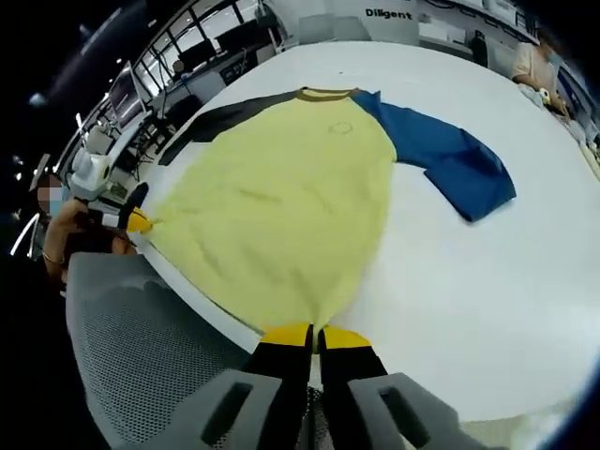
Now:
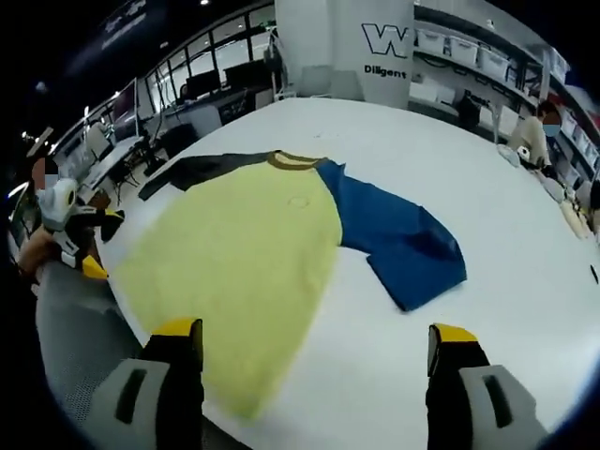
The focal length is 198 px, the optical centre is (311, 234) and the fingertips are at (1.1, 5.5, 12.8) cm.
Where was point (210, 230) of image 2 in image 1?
[251, 166]
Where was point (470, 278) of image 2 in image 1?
[518, 197]
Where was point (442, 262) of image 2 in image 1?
[493, 179]
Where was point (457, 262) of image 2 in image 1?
[505, 180]
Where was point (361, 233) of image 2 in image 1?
[413, 151]
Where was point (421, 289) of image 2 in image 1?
[482, 201]
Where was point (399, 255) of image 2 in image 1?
[454, 170]
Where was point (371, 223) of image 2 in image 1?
[420, 142]
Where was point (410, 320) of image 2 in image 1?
[477, 229]
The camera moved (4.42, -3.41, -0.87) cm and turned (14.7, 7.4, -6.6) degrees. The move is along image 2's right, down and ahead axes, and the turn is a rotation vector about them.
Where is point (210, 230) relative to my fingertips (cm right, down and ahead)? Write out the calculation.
Match in image 1: (251, 166)
Lens distortion: too large to triangulate
Estimated depth ≈ 28.5 cm
Right of the camera ≈ -16.0 cm
Down from the camera ≈ -0.8 cm
From the fingertips = (right, down, depth) - fingertips = (-16.0, -0.8, 28.5) - (1.1, 5.5, 12.8) = (-17.1, -6.3, 15.7) cm
Would the fingertips close on that exact spot? no
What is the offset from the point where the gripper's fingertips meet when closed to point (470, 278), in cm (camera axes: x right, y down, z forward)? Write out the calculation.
Match in image 1: (518, 197)
Lens distortion: too large to triangulate
Estimated depth ≈ 20.3 cm
Right of the camera ≈ 21.8 cm
Down from the camera ≈ 6.1 cm
From the fingertips = (right, down, depth) - fingertips = (21.8, 6.1, 20.3) - (1.1, 5.5, 12.8) = (20.7, 0.6, 7.5) cm
Would the fingertips close on that exact spot? no
